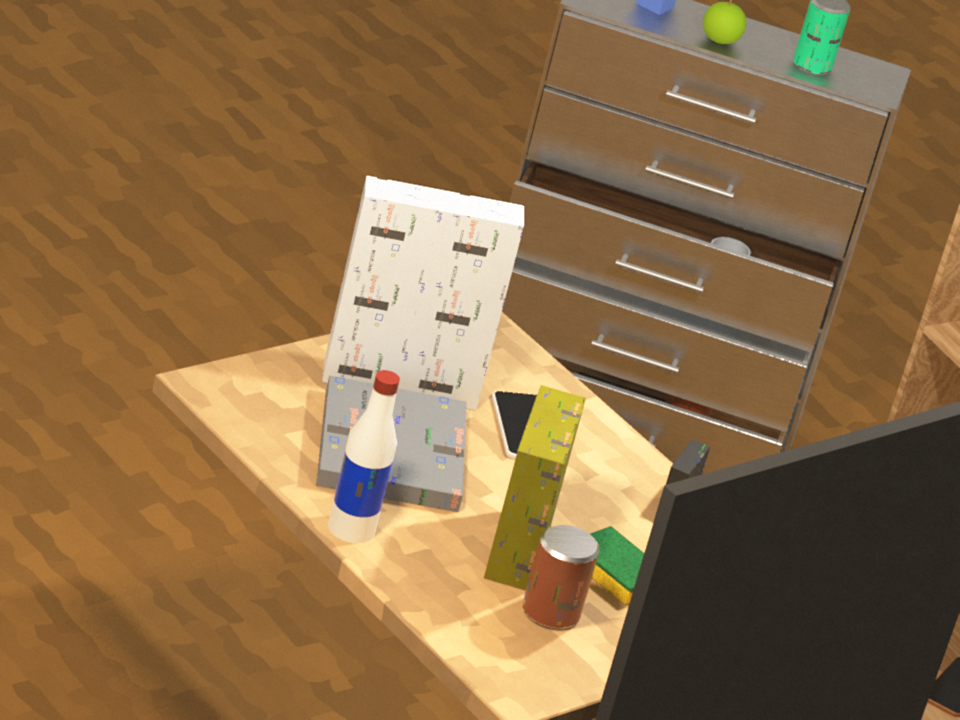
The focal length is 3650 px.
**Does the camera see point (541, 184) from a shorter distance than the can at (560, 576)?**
no

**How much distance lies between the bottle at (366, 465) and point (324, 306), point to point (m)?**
~2.00m

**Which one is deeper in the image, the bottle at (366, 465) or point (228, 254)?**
point (228, 254)

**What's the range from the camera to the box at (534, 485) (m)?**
~4.44m

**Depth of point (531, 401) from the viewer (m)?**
~4.87m

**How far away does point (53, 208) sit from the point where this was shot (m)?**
~6.52m

